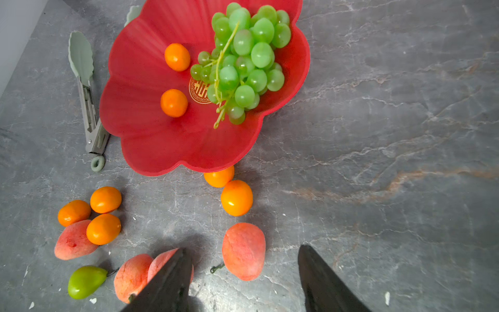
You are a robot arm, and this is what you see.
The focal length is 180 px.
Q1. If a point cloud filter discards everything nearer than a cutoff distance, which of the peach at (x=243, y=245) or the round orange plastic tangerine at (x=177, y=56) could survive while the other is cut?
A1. the round orange plastic tangerine

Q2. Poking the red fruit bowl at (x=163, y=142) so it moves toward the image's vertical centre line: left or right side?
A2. left

